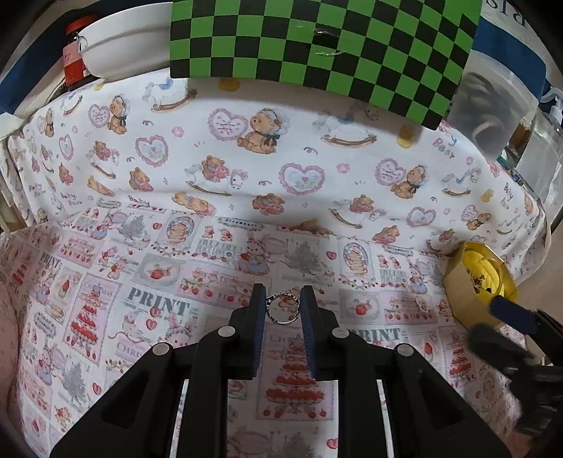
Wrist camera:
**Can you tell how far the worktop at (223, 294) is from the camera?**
It's about 15.7 centimeters away.

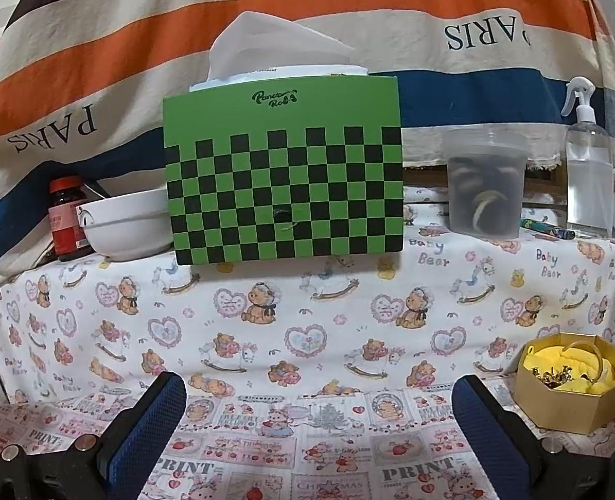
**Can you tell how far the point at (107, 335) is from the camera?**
It's about 27.0 centimeters away.

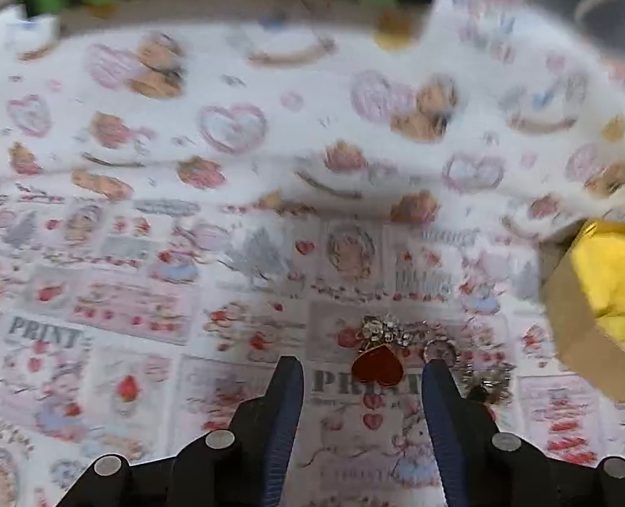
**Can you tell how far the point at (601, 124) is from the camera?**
It's about 15.5 centimeters away.

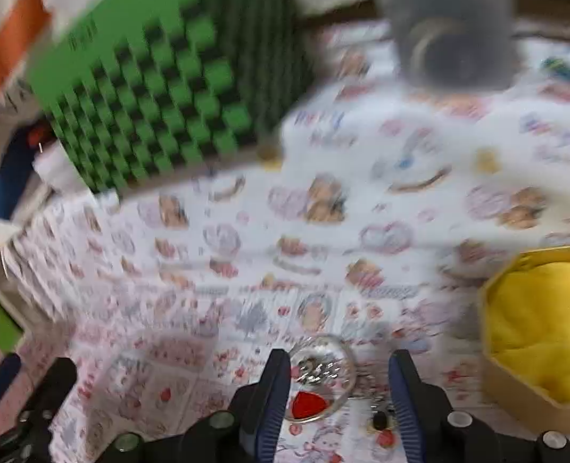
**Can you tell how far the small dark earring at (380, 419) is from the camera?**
It's about 16.1 centimeters away.

